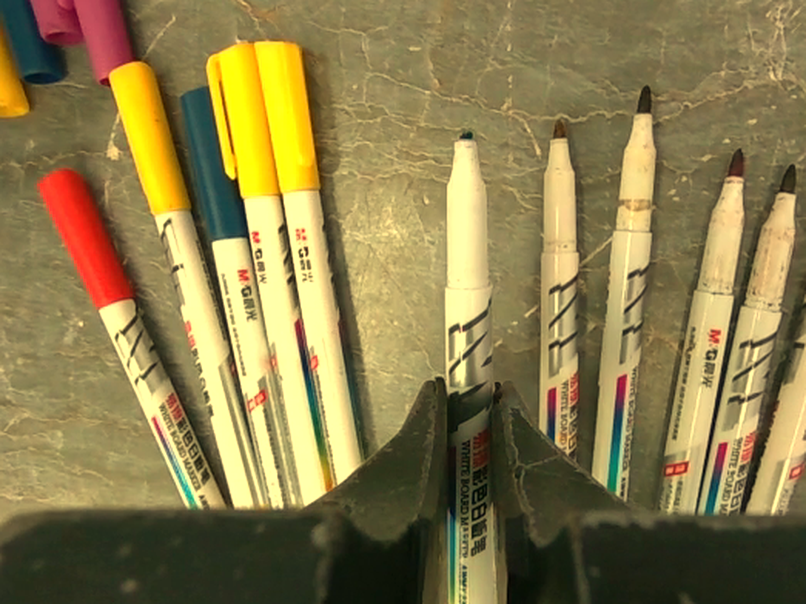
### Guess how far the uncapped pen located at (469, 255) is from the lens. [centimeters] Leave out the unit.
12.9

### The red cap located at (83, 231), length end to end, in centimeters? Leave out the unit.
4.1

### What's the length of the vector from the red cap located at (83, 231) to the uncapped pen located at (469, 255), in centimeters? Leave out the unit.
12.6

